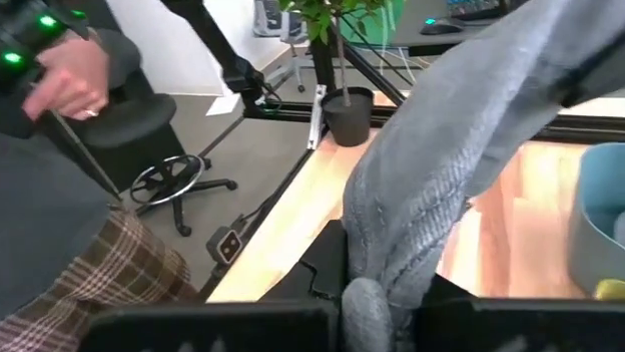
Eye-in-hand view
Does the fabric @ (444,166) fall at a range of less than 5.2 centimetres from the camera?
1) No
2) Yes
1
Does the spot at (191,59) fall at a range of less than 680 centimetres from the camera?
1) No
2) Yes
2
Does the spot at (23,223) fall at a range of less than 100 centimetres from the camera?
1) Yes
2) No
1
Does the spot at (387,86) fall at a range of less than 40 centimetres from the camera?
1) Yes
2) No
2
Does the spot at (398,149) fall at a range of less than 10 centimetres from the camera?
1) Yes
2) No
1
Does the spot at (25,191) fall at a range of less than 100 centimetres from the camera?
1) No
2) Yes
2
